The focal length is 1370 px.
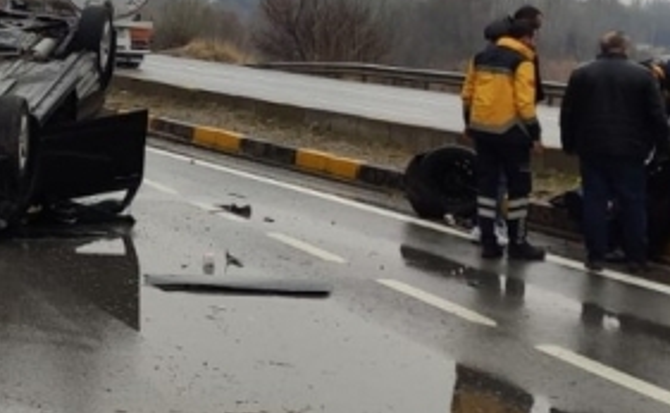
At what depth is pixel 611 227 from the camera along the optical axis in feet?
35.5

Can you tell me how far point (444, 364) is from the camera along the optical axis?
7.01 metres

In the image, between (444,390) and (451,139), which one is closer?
(444,390)

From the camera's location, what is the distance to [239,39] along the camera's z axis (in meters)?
73.6

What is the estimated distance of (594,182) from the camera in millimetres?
10383

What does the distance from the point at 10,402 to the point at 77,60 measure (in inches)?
215

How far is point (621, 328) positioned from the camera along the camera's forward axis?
26.9 feet

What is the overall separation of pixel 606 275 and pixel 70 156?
4046 mm

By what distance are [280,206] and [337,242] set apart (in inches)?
81.3

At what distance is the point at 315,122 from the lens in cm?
1935

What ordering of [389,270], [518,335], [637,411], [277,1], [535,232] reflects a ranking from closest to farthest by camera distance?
1. [637,411]
2. [518,335]
3. [389,270]
4. [535,232]
5. [277,1]

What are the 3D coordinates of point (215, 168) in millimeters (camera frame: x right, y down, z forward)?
(-1387, -444, 15877)

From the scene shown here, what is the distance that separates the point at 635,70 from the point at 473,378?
4090mm

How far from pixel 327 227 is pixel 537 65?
234cm

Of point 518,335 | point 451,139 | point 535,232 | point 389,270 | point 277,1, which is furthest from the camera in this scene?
point 277,1

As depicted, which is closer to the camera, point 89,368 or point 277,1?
point 89,368

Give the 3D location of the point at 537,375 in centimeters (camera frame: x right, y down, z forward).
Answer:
(100, 84, 687)

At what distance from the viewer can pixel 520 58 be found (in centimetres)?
1035

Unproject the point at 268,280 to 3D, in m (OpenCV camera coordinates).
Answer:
(-0.44, 0.48, 8.92)

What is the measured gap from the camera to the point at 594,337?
7879 millimetres

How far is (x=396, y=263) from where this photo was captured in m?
10.00

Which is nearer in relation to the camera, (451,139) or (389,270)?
(389,270)

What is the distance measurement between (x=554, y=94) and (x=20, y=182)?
25430 mm
